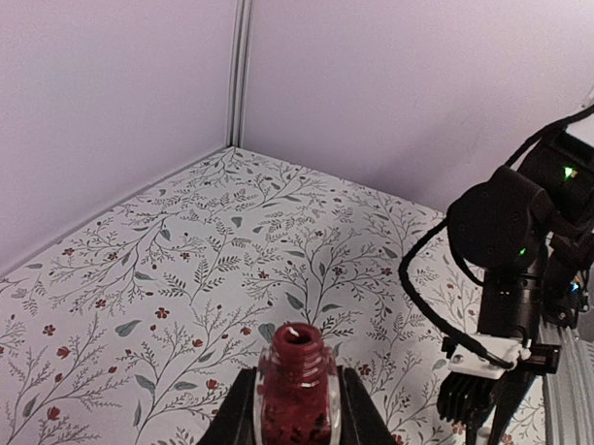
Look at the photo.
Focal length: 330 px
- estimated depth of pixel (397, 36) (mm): 580
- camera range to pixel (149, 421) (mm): 244
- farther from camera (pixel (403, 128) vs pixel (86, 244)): pixel (403, 128)
